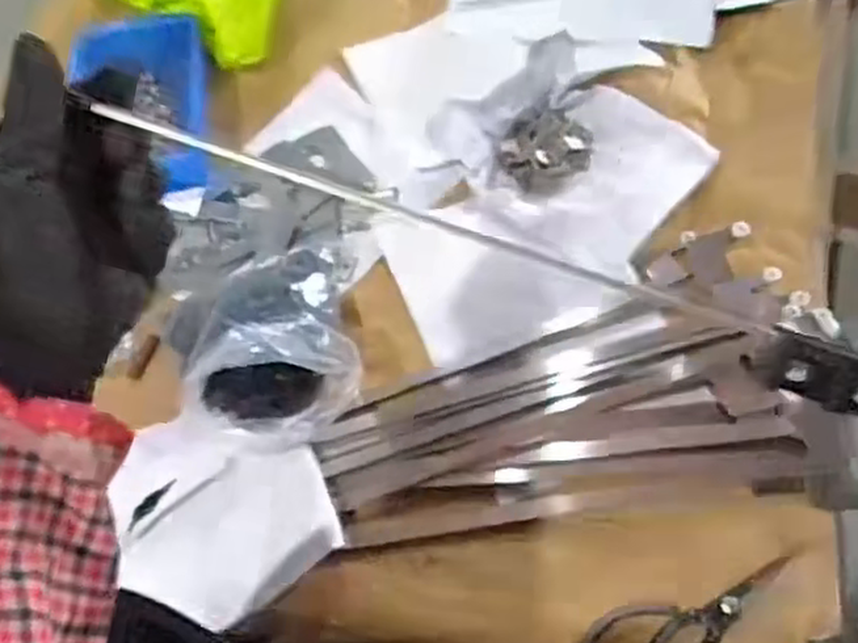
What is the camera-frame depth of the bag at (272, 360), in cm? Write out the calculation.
Opposite edges: (275, 256), (274, 448)
True size across the line of sight ≈ 16.5 cm
Size in the image = √((275 − 274)² + (448 − 256)²) = 192 px
Focal length ≈ 850 px
Depth = focal length × true size ÷ size in the image = 850 × 16.5 ÷ 192 = 73.0 cm
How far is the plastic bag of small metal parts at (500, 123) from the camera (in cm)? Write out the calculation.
Opposite edges: (431, 143), (575, 44)
True size across the line of sight ≈ 17.5 cm
Size in the image = √((575 − 431)² + (143 − 44)²) = 175 px
Depth = focal length × true size ÷ size in the image = 850 × 17.5 ÷ 175 = 85.0 cm
